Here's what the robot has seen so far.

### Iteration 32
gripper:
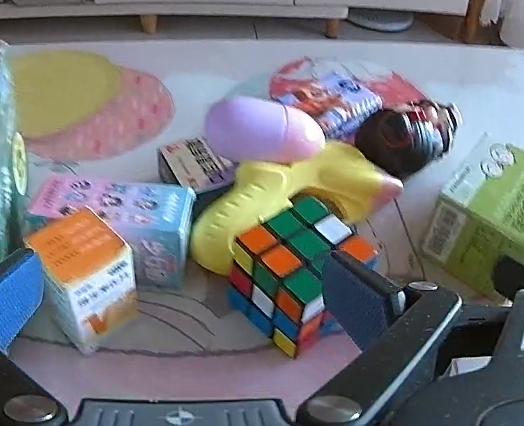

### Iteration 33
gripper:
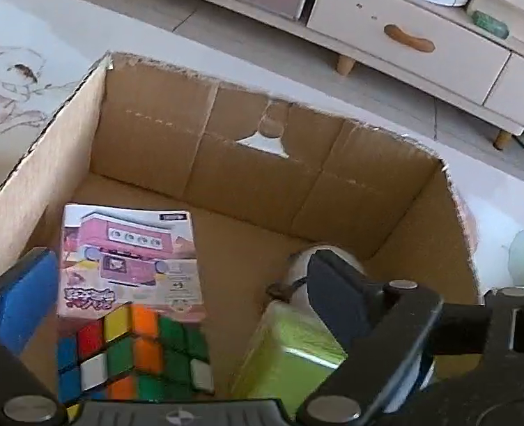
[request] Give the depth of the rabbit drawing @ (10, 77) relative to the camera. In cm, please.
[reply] 37.3
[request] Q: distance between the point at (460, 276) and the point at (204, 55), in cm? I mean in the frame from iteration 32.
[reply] 27.8
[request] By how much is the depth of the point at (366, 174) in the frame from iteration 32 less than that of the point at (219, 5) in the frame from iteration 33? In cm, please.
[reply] 109.0
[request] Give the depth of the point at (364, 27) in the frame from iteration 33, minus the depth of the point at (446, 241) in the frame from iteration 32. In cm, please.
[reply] 95.0
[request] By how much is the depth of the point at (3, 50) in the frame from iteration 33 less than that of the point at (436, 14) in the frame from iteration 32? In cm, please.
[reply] 104.7
